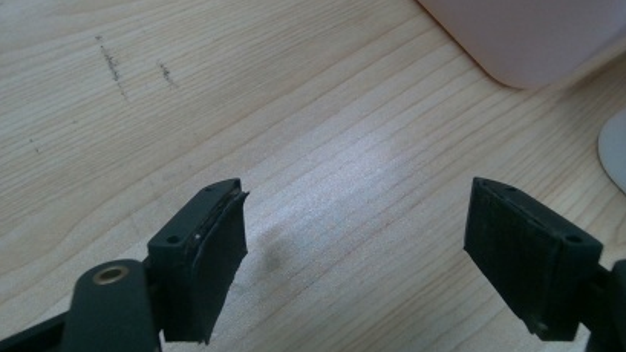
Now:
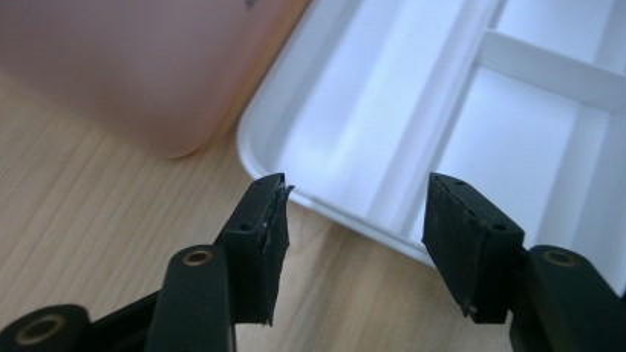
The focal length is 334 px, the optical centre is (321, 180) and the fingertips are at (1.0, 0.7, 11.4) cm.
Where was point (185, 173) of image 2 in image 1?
[506, 104]
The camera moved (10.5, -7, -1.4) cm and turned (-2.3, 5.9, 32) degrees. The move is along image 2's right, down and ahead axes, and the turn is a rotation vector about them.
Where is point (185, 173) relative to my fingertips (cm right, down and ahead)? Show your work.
Match in image 1: (506, 104)
Lens distortion: small
With the camera's turn undone = (506, 104) rotated by (2.3, -5.9, -32) degrees = (399, 18)
Parallax in x = 399 - 185 = 214 px
Pixels from centre = 399 - 321 = 78 px
Depth = (focal length * move right - pixels from centre * move ahead) / parallax = (334 * 10.5 - 78 * (-1.4)) / 214 = (3507 - (-109.2)) / 214 = 3616.2 / 214 = 16.9 cm
Right of the camera = (x - centre x) * depth / focal length = (185 - 321) * 16.9 / 334 = -6.9 cm
Down from the camera = (y - centre y) * depth / focal length = (173 - 180) * 16.9 / 334 = -0.4 cm
From the fingertips = (right, down, depth) - fingertips = (-6.9, -0.4, 16.9) - (1.0, 0.7, 11.4) = (-7.9, -1.1, 5.5) cm
Would closing now pinch that exact spot? no
